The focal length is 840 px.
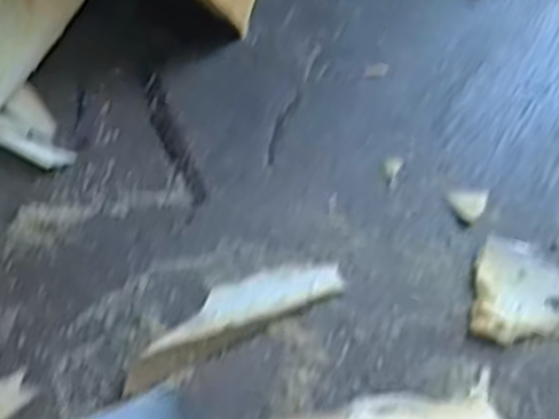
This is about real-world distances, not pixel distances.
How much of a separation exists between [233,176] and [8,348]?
23.7 centimetres

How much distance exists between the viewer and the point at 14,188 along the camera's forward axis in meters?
0.679

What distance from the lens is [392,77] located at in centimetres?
82.0

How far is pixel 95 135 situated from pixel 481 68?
381 millimetres

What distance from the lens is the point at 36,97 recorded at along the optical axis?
2.379 feet

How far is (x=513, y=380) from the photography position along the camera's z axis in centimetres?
68.1

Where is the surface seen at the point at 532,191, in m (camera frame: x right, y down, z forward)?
(0.217, -0.017, 0.778)

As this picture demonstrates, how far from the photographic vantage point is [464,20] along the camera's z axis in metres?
0.873

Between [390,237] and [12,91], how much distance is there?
34.6 cm

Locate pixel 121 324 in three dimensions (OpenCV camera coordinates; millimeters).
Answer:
(-120, 88, 641)

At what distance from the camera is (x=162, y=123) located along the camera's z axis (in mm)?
741

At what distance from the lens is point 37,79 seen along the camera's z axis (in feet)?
2.396

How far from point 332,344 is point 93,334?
0.183 meters

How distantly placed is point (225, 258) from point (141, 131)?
0.140 meters

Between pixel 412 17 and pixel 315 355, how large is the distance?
0.380m

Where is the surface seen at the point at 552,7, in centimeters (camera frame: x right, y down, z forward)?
(27.5, -20.7, 89.6)

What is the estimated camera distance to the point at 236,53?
2.614 ft

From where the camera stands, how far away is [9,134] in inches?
27.39
